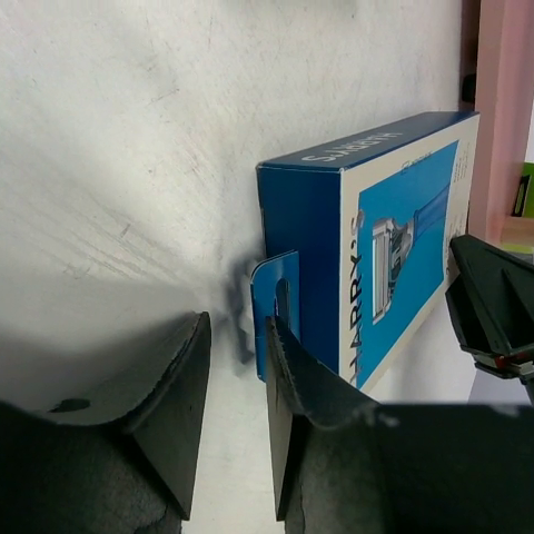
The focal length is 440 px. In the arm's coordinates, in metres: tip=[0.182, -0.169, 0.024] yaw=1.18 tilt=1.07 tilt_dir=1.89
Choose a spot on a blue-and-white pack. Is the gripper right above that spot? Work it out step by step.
Blue-and-white pack: at (364, 208)
Where the gripper would land: (215, 315)
Error right in the picture ≈ 0.042 m
Error up in the picture ≈ 0.037 m
Picture right, in the arm's axes = (cos(yaw), sin(yaw)) = (cos(1.18), sin(1.18)) = (0.381, 0.925)
Picture up, in the arm's axes = (-sin(yaw), cos(yaw)) = (-0.925, 0.381)
Move = error right × picture right + error up × picture up = 0.042 × (0.381, 0.925) + 0.037 × (-0.925, 0.381) = (-0.018, 0.053) m
Goal = tip + move = (0.182, -0.169) + (-0.018, 0.053) = (0.164, -0.116) m
Length of the move = √((-0.018)² + 0.053²) = 0.056 m
Lined up (within 0.02 m)? 0.056 ≥ 0.02, so no
